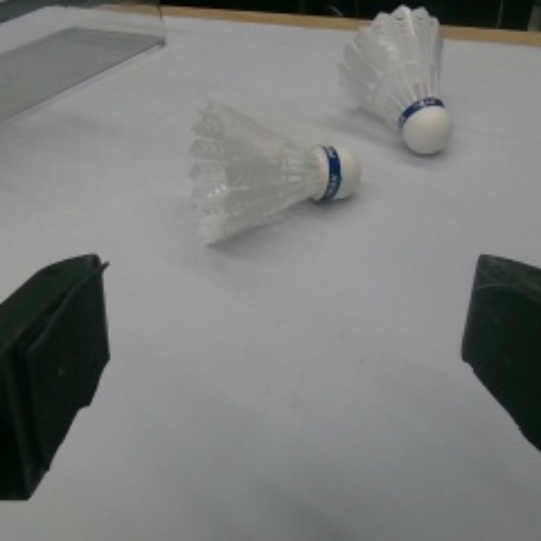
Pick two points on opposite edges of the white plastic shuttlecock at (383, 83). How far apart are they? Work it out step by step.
Actual span ≈ 5.2 cm
Edge pixels: (346, 89), (437, 77)
Span in pixels = √((437 − 346)² + (89 − 77)²) = 92 px
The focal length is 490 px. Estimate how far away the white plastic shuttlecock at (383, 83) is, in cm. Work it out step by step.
Distance from the camera = focal length × actual span / span in pixels = 490 × 5.2 / 92 = 27.7 cm
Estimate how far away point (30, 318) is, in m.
0.07
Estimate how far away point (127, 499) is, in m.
0.14
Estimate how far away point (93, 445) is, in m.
0.16
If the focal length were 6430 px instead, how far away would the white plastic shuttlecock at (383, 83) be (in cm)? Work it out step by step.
Distance from the camera = focal length × actual span / span in pixels = 6430 × 5.2 / 92 = 363.4 cm
